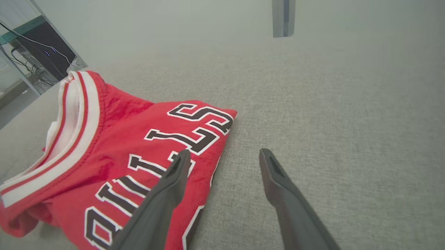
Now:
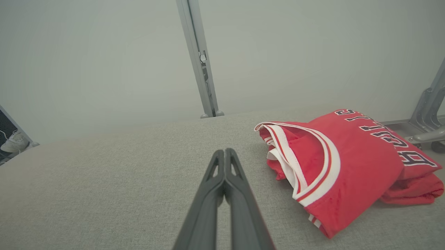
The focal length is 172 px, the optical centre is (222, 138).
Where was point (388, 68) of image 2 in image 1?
out of view
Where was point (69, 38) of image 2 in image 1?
out of view
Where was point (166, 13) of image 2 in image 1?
out of view
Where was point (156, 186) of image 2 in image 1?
hidden
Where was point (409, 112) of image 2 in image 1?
out of view
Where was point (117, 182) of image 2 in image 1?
hidden
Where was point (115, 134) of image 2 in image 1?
[162, 54]
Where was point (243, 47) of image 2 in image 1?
out of view
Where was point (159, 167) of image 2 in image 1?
[220, 102]
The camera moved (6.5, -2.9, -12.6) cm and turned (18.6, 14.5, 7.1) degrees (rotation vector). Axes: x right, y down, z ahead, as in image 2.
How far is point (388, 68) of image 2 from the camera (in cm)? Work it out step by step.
In image 1: out of view, so can't triangulate
Depth by eye ≈ 68.3 cm
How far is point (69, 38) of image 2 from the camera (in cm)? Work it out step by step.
In image 1: out of view, so can't triangulate
Depth by eye ≈ 63.7 cm
